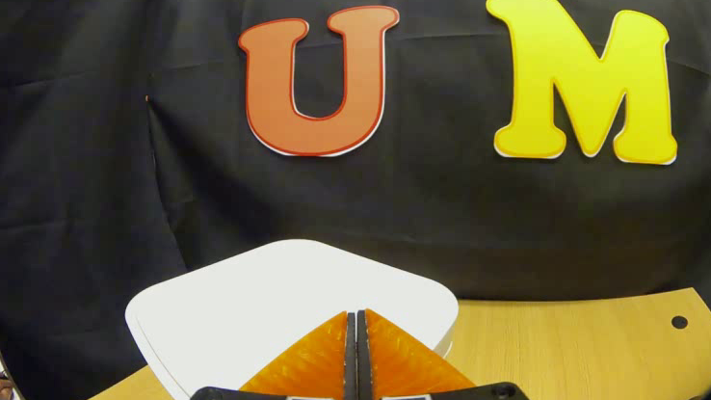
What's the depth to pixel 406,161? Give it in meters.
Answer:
Looks like 0.467 m.
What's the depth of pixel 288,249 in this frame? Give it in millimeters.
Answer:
The camera is 281 mm from pixel 288,249.
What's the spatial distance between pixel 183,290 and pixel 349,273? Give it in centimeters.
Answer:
About 14.0 cm, straight-line.
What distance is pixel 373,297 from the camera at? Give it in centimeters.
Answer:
Roughly 22.0 cm.
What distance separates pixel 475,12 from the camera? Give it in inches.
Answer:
The camera is 14.3 in from pixel 475,12.
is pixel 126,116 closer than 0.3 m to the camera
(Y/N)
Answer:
N
